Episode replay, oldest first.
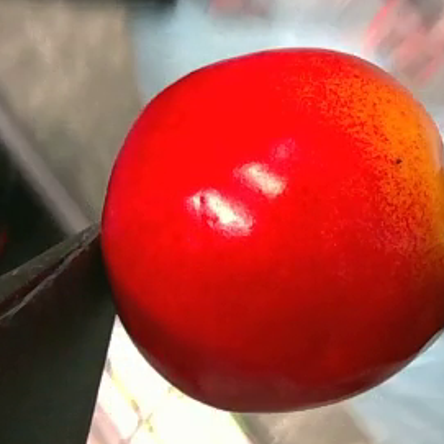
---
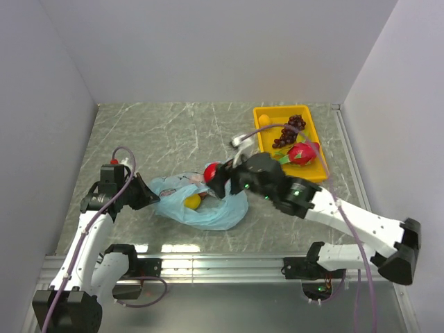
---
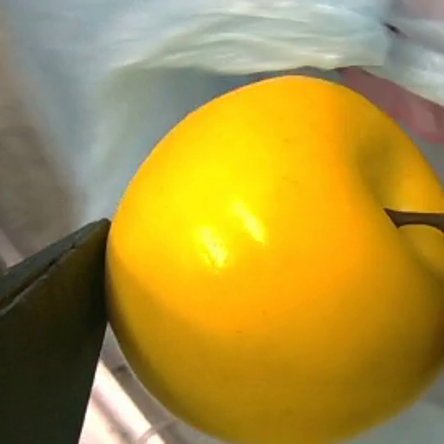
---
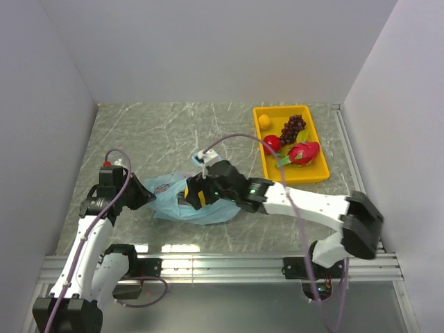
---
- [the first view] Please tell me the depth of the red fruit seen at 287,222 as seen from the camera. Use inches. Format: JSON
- {"answer_in": 4.4}
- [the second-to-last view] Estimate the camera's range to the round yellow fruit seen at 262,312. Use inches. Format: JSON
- {"answer_in": 4.7}
